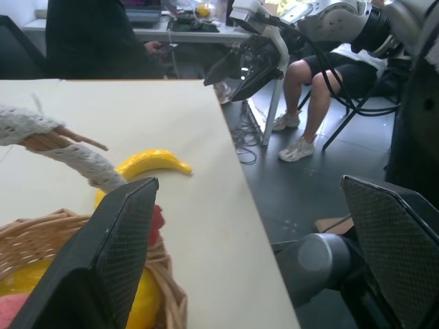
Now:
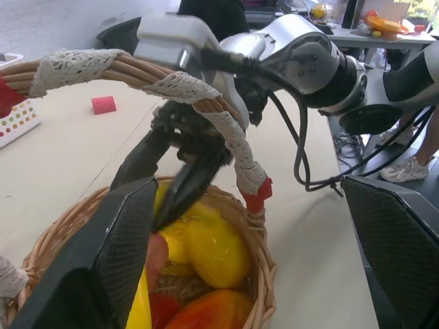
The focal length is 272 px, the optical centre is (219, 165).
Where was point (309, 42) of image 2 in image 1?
moved
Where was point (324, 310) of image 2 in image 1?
[243, 320]
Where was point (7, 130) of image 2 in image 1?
out of view
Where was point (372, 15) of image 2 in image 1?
hidden
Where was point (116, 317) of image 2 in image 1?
on the gripper
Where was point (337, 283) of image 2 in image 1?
[252, 287]
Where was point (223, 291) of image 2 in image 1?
out of view
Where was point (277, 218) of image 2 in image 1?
[185, 234]
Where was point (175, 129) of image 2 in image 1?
moved
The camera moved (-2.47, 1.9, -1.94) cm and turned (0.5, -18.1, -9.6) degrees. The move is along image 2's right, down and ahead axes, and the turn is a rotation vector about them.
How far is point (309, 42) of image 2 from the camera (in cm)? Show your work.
Same point in image 1: it moved, so can't triangulate
Estimated depth ≈ 24.2 cm
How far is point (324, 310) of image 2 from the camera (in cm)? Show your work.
Same point in image 1: (243, 320)
Lens distortion: small
Without the rotation = (243, 320) rotated by (-0.5, 18.1, 9.6) degrees = (306, 343)
Disparity in y = 343 - 310 = 33 px
Pixels from centre = 343 - 165 = 178 px
Depth = (focal length * move down - pixels from centre * move ahead) / disparity = (272 * 1.9 - 178 * (-1.94)) / 33 = (516.8 - (-345.32)) / 33 = 862.12 / 33 = 26.1 cm
